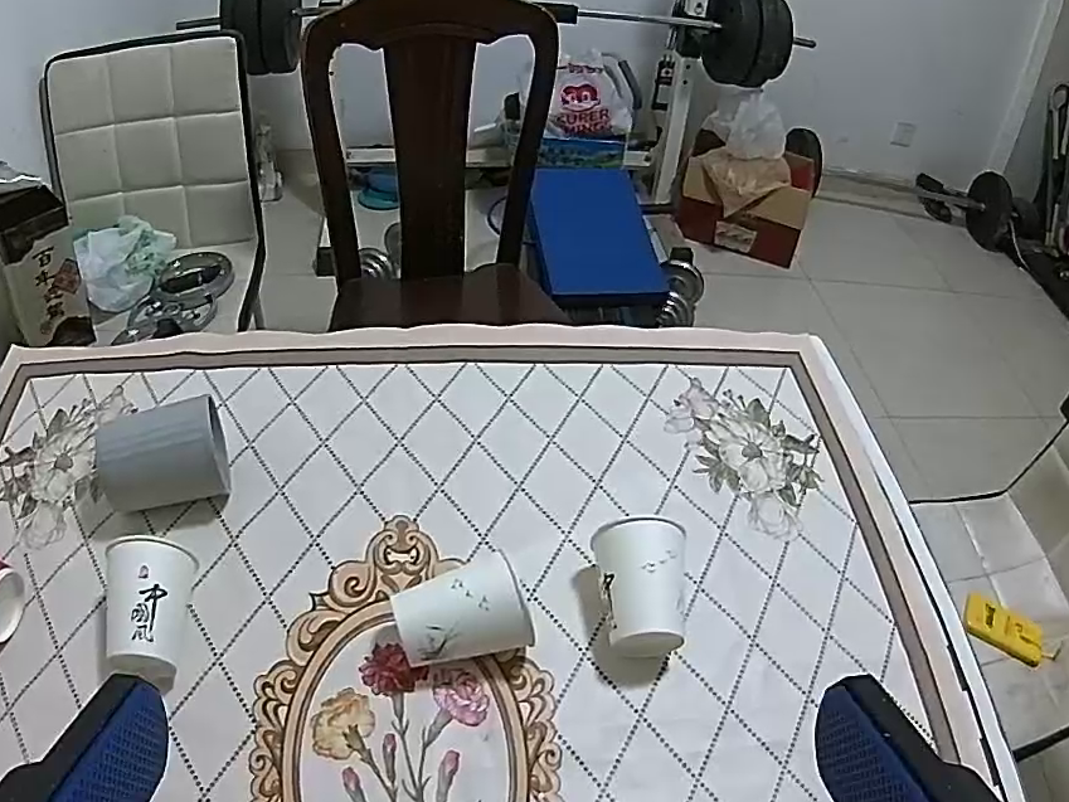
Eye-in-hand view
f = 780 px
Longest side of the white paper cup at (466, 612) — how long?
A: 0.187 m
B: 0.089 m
B
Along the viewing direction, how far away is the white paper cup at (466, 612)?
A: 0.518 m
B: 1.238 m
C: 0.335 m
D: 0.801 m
A
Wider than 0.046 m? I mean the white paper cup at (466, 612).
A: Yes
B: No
A
